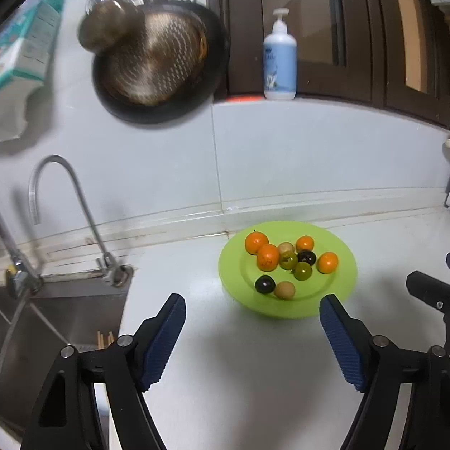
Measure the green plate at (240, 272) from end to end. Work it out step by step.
Physical size: about 21.5 cm
Edge pixels: (218, 269), (357, 269)
Apparent size = 357 - 218 = 139 px
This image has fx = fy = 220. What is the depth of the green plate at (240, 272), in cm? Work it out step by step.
Depth = focal length * physical size / apparent size = 220 * 21.5 / 139 = 34.0 cm
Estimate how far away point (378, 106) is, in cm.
40.0
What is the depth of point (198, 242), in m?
0.419
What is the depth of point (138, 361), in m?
0.063
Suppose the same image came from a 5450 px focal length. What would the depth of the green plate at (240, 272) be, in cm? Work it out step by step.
Depth = focal length * physical size / apparent size = 5450 * 21.5 / 139 = 843.0 cm
